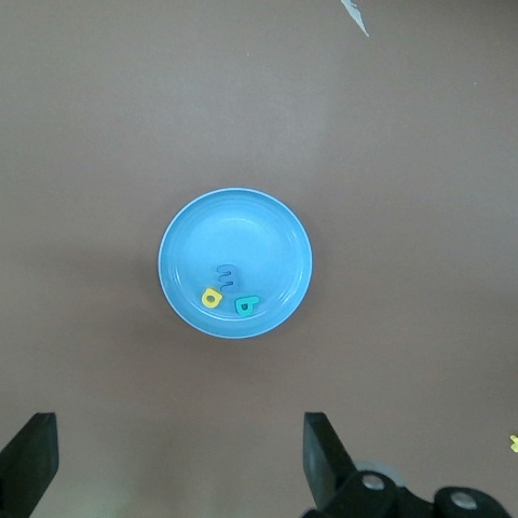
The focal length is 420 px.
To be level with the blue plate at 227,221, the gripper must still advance 39.0 centimeters.
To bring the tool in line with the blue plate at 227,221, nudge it right.
